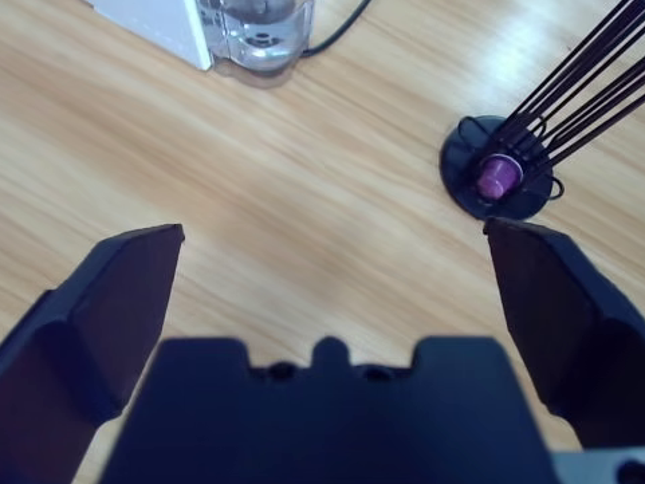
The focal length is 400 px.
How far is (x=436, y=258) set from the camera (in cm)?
35.4

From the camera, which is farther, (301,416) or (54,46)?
(54,46)

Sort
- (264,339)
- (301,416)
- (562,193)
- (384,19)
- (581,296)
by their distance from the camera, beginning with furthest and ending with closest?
(384,19) → (562,193) → (264,339) → (581,296) → (301,416)

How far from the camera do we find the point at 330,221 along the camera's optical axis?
1.159 ft

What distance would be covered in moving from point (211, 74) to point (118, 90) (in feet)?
0.272

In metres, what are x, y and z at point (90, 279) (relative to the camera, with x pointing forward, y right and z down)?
(0.081, -0.046, 0.008)

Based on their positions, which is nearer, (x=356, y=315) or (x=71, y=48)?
(x=356, y=315)

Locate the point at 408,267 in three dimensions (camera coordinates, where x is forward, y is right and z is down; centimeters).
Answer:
(35.0, 7.6, 2.3)

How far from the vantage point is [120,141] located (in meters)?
0.353

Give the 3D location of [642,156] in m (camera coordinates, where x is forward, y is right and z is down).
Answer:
(0.404, 0.335, -0.090)

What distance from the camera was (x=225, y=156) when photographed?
359mm

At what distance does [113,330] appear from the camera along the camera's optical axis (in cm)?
8.6

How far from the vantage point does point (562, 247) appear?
0.087 meters

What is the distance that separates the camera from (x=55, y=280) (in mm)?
318

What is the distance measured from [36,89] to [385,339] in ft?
1.231

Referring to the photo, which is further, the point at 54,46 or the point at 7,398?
the point at 54,46

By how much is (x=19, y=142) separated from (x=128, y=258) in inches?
13.43

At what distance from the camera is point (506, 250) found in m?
0.109

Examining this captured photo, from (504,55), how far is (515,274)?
1.319 feet

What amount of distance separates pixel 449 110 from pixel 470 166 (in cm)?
6.8

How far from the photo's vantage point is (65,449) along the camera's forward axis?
7.6 cm

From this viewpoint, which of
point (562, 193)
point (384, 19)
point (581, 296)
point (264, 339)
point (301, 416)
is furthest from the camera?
point (384, 19)

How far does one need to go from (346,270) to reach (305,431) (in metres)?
0.299
